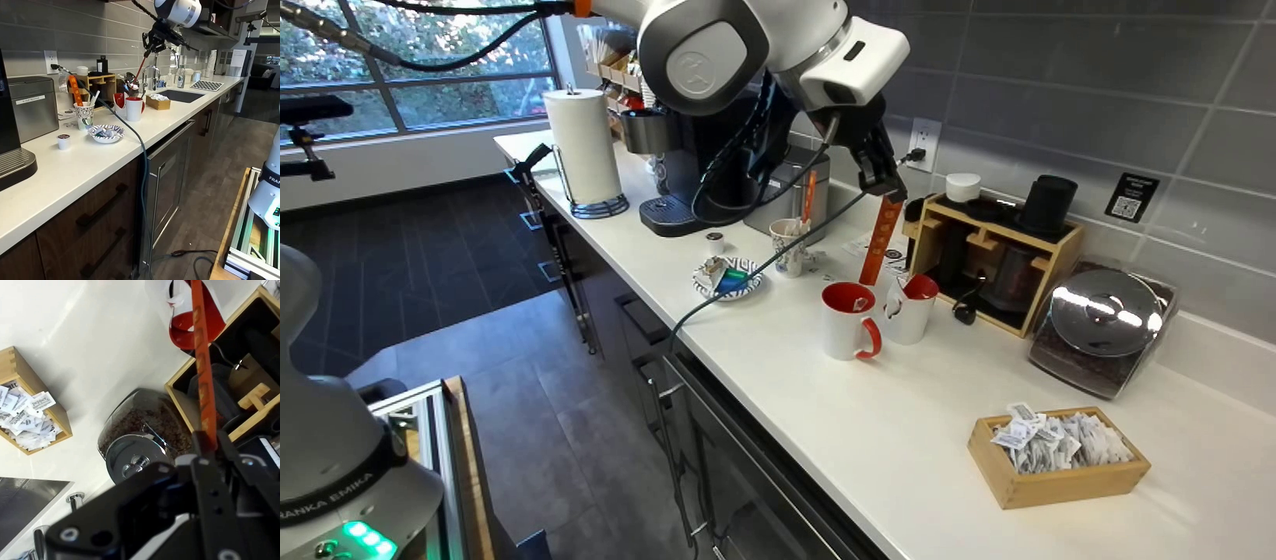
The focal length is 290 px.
**Question:** What depth does the camera see the spot at pixel <141, 385> at, in inches? Tell me briefly.
**Answer:** Depth: 22.9 inches.

**Question:** From the camera's point of view, which is nearer: the spot at pixel <178, 337> or the spot at pixel <81, 523>? Tell me briefly.
**Answer:** The spot at pixel <81, 523> is the nearer one.

**Question:** Guess how far the spot at pixel <163, 358> is from the lens. Answer in inches. Tell me briefly.
**Answer:** About 21.5 inches from the camera.

